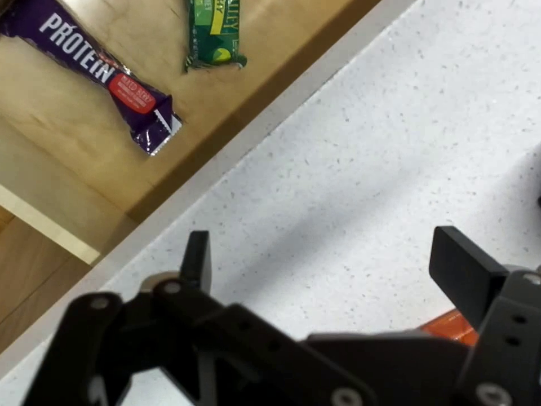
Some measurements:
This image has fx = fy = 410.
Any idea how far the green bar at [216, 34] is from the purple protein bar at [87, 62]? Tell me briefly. Approximately 9.8 cm.
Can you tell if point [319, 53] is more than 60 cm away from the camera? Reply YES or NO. NO
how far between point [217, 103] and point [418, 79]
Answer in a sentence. It comes to 18.4 cm.
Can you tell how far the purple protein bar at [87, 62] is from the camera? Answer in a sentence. It's roughly 29.5 cm from the lens.
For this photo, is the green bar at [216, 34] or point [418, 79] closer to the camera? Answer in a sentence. That's point [418, 79].
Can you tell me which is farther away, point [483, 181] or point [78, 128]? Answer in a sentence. Point [78, 128] is more distant.
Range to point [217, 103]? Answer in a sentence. Its depth is about 36.3 cm.
